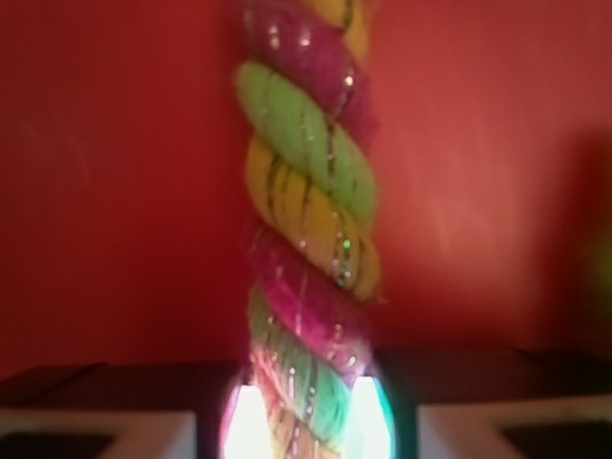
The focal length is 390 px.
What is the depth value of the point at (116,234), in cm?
7 cm

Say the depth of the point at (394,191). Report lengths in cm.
7 cm

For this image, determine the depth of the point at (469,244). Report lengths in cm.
8 cm

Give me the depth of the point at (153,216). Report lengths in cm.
7 cm

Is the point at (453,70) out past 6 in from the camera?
no

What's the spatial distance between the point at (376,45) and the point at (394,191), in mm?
27 mm

